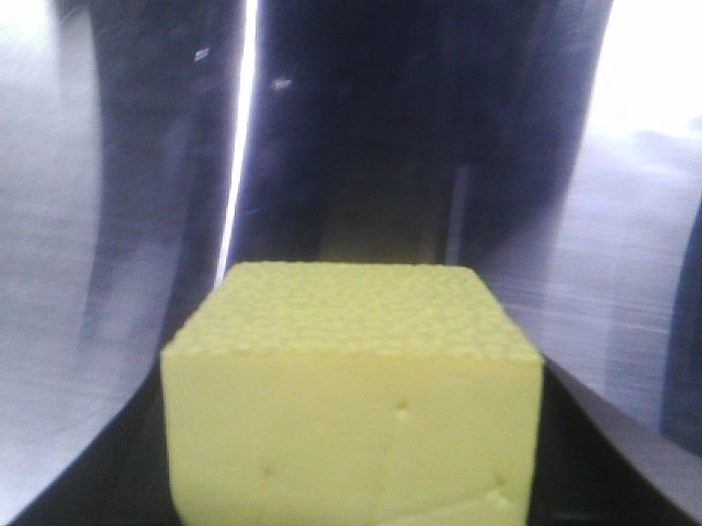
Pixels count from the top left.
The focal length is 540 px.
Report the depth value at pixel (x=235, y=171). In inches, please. 8.0 in.
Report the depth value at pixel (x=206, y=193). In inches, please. 8.1 in.
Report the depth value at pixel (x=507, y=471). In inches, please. 3.1 in.
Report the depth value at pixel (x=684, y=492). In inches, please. 2.7 in.
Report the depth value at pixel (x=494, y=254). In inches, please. 7.8 in.
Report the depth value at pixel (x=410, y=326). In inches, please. 3.3 in.
